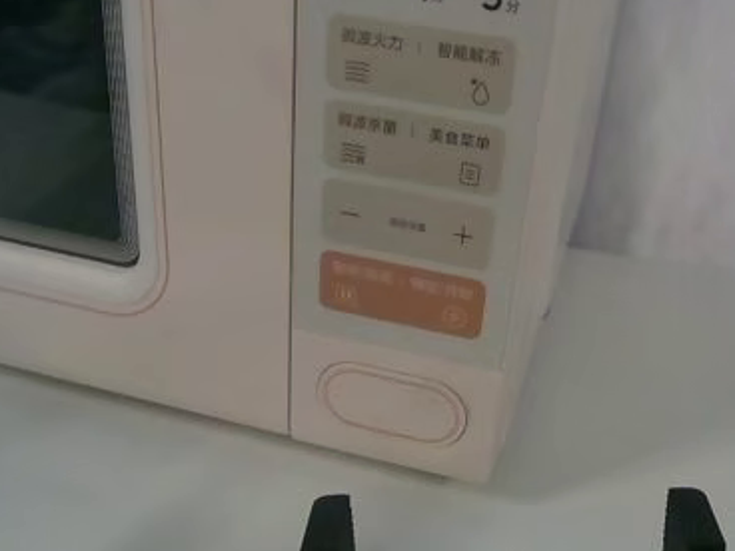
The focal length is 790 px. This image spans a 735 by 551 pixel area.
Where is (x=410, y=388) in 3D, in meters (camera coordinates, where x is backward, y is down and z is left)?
(-0.288, 0.041, -0.016)

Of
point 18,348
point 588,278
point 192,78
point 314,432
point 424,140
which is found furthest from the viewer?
point 588,278

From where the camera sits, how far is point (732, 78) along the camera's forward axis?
0.53 m

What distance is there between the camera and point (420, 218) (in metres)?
0.26

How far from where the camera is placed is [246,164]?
0.897 ft

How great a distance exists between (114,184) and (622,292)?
1.020 feet

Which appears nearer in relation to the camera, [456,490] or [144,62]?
[144,62]

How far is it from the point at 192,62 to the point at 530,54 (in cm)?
11.1

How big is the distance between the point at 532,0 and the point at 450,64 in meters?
0.03

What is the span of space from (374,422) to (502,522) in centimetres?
6.3

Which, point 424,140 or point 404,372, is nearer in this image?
point 424,140

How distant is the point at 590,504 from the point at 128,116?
22.7 cm

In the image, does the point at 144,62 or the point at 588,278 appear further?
the point at 588,278

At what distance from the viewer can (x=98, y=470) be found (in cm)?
31.9

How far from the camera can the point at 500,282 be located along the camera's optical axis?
0.846ft

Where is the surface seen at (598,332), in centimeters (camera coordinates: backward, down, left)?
(-43.3, 3.2, -13.0)

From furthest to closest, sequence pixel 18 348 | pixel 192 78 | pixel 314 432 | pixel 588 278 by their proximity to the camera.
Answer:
pixel 588 278
pixel 18 348
pixel 314 432
pixel 192 78

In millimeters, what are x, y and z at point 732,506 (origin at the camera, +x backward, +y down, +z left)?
(-308, 96, -150)

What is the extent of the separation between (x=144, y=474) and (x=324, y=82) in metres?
0.17

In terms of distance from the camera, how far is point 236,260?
291 millimetres

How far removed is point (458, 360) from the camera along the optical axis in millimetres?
276

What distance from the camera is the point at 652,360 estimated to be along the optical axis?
40.8cm

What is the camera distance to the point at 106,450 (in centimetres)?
33.0
